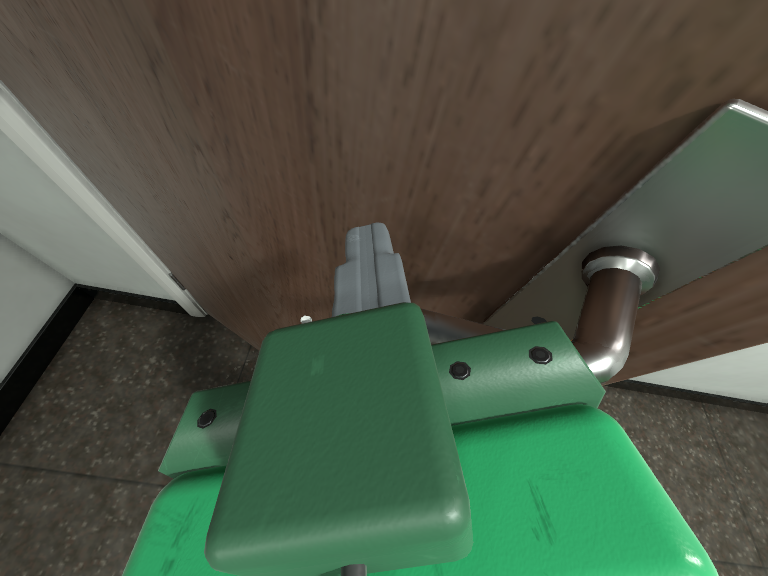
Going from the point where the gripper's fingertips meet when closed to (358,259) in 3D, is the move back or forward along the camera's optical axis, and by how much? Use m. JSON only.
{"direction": "back", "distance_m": 0.031}

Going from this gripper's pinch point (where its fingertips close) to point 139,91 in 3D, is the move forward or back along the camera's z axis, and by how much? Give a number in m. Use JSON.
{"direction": "forward", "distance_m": 0.083}

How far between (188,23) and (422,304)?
0.219 metres

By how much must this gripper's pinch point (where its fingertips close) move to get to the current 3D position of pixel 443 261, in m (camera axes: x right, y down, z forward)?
(0.043, 0.004, 0.032)

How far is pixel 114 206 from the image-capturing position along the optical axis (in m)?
0.624

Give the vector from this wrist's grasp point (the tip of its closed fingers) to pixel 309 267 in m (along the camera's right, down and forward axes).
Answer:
(-0.069, 0.000, 0.151)

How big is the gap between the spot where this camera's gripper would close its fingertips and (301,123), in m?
0.083

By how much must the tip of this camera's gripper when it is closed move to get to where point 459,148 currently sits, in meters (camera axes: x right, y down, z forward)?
(0.039, -0.039, -0.027)

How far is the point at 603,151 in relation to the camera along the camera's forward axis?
10.3cm

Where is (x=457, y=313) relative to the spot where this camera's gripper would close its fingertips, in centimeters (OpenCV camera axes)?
(6.0, 3.9, 6.5)

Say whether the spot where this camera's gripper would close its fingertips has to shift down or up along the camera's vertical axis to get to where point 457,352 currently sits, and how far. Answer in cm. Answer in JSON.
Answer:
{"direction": "down", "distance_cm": 3.6}

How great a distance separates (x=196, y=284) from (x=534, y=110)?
85.5 centimetres

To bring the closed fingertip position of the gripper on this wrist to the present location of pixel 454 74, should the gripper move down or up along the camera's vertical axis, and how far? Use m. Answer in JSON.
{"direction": "up", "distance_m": 0.057}

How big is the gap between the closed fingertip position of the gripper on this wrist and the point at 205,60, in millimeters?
148

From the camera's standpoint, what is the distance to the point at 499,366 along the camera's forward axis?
0.218ft

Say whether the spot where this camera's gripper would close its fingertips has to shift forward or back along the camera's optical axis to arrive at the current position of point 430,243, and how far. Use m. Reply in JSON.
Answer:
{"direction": "forward", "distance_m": 0.026}

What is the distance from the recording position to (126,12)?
18.2 centimetres

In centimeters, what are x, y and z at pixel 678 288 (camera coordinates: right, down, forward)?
(11.4, 0.0, 11.7)

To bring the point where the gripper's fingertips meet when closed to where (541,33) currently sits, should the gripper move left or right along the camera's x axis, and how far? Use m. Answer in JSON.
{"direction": "right", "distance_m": 0.053}
